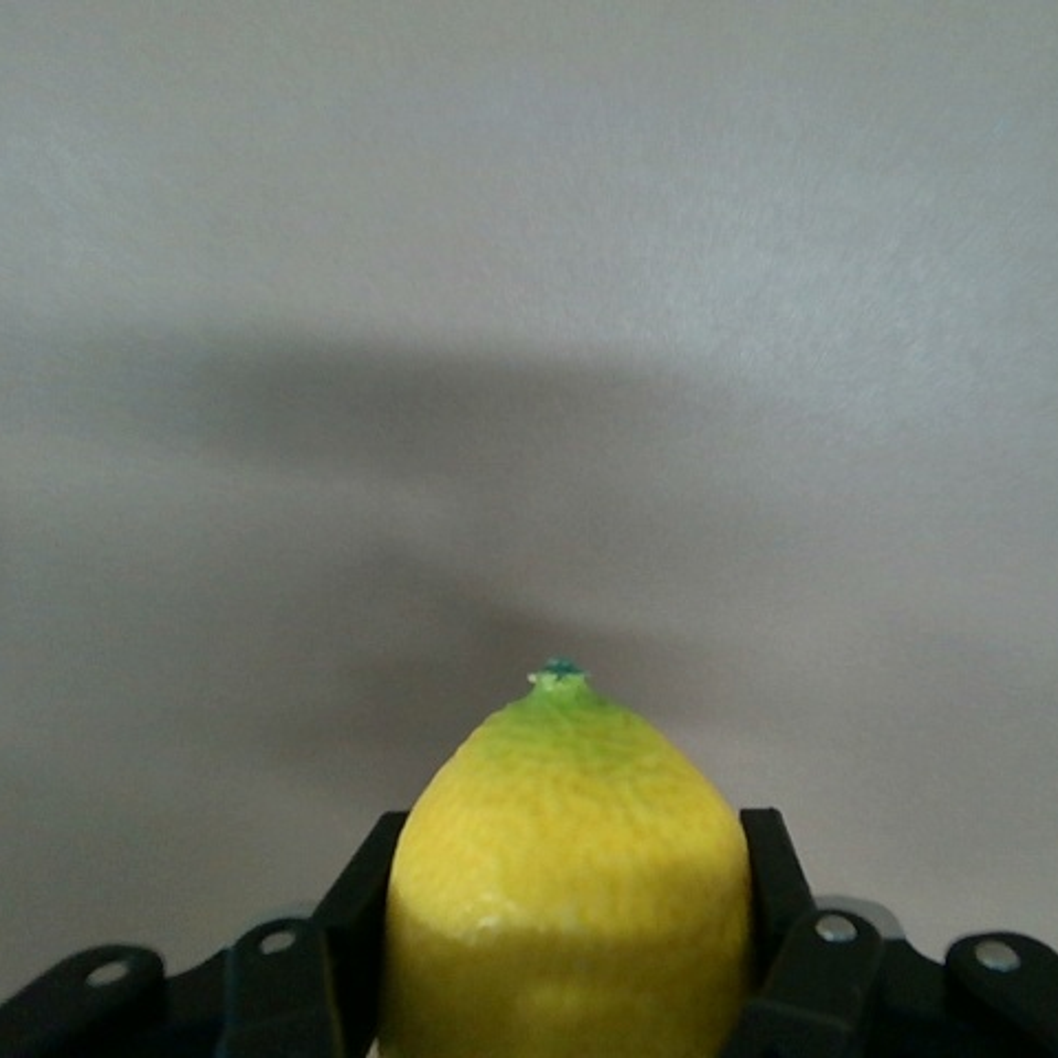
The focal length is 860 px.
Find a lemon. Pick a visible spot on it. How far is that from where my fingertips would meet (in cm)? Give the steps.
Where the fingertips would meet: pixel (581, 843), depth ≈ 16.4 cm
Lemon: pixel (571, 876), depth ≈ 12.3 cm
Ahead = object depth - fingertip depth = 12.3 - 16.4 = -4.1 cm
Right of the fingertips ≈ 0.1 cm
Down from the fingertips ≈ -1.0 cm
Straight-line distance = √(ahead² + right² + down²) = √((-4.1)² + 0.1² + (-1.0)²) = 4.2 cm
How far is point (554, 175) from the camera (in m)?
0.233
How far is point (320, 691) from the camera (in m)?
0.264
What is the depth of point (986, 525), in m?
0.252
